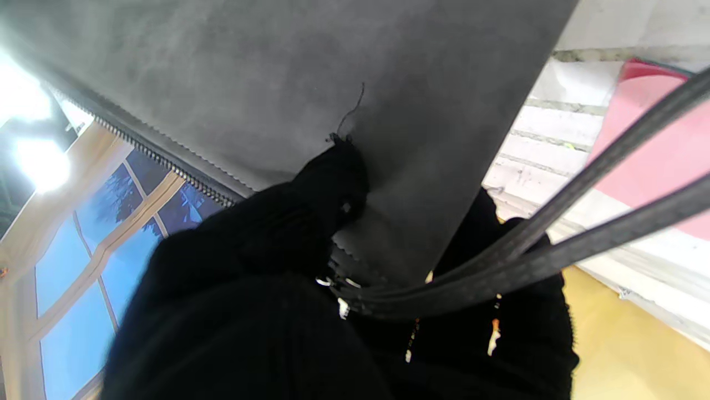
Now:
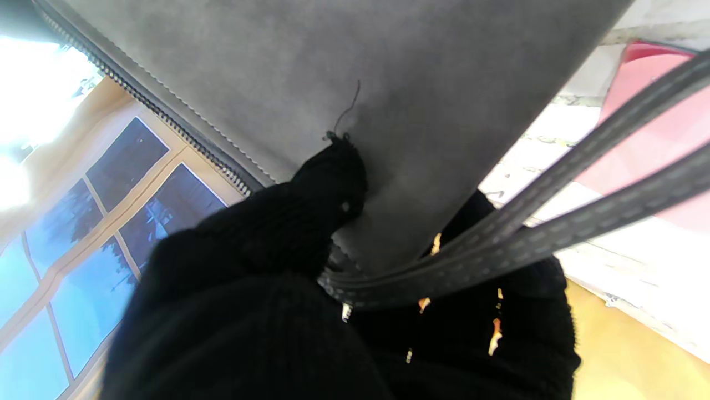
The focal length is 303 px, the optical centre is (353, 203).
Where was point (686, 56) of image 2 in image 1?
[679, 78]
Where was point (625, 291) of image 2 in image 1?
[637, 286]
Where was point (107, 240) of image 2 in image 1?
[147, 221]
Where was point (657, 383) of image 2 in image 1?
[665, 375]
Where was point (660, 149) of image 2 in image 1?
[661, 158]
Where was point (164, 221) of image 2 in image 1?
[197, 204]
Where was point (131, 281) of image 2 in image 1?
hidden
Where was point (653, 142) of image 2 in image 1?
[654, 151]
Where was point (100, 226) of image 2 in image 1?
[140, 208]
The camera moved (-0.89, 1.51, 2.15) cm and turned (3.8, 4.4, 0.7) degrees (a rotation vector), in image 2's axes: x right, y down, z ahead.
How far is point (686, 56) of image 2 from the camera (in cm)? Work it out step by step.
In image 1: (679, 78)
Lens distortion: too large to triangulate
Estimated depth ≈ 13.3 cm
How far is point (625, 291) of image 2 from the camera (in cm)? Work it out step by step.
In image 1: (637, 286)
Lens distortion: small
Corrected for the turn = (637, 286) rotated by (-3.8, -4.4, -0.7) degrees = (602, 299)
Disparity in x = 602 − 625 = -23 px
Pixels from centre = 602 − 353 = 249 px
Depth = (focal length × move right − pixels from centre × move ahead) ÷ disparity = (303 × (-0.89) − 249 × 2.15) ÷ (-23) = (-269.67 − 535.35) ÷ (-23) = -805.02 ÷ (-23) = 35.0 cm
